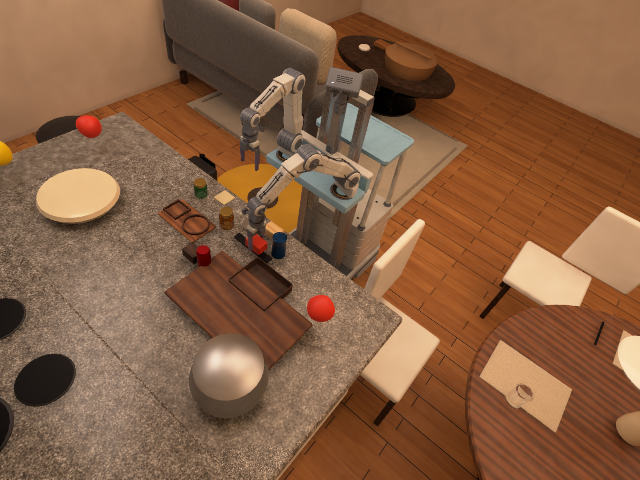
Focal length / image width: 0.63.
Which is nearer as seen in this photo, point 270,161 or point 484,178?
point 270,161

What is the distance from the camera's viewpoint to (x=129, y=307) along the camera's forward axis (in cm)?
167.9

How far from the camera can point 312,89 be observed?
10.831 feet

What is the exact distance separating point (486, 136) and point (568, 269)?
232.2cm

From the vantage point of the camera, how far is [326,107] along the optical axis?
2.04 metres

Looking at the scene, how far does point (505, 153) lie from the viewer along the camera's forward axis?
4.44 m

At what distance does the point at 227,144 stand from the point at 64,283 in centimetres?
244.4

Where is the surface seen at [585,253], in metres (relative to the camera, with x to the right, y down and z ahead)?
(1.715, 0.087, 2.660)

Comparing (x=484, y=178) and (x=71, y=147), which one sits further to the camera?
(x=484, y=178)

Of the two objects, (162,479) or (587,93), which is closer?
(162,479)

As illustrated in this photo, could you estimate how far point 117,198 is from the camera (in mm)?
1975

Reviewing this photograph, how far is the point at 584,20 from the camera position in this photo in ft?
15.70

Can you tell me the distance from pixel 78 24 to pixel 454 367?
397.9cm

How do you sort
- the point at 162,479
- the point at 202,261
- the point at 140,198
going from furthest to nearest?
the point at 140,198
the point at 202,261
the point at 162,479

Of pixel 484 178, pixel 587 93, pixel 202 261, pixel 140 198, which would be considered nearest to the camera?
pixel 202 261

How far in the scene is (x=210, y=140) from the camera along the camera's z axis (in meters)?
3.90

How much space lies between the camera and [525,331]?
2.06 metres

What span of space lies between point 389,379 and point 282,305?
73.6 cm

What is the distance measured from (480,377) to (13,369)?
185.8 cm

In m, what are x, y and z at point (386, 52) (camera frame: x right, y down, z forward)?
(0.667, -1.882, 4.134)

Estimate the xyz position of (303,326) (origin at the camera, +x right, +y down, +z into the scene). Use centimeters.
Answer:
(-6.8, 35.4, 168.6)

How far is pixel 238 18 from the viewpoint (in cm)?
334.9

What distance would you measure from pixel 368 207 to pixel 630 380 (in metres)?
1.53
